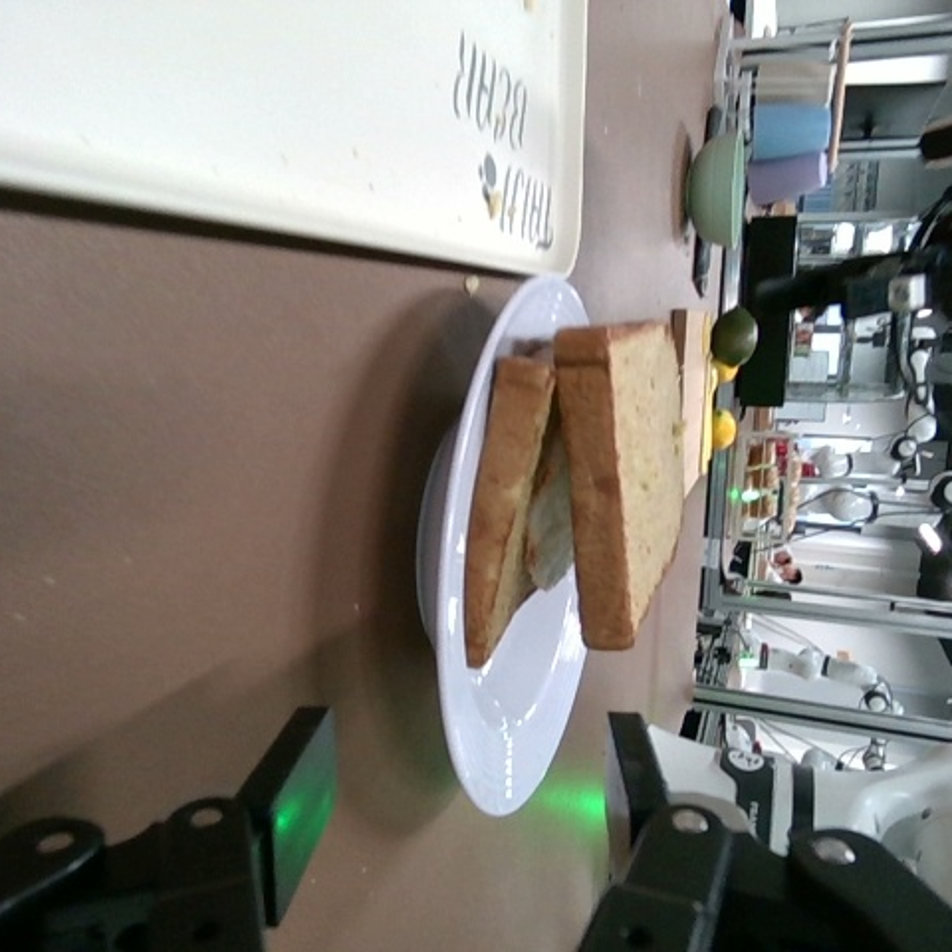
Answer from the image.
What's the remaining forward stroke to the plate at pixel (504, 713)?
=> 15.0cm
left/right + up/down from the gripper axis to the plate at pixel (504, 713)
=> 0.5cm right; 4.6cm down
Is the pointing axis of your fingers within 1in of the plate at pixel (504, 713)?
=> No
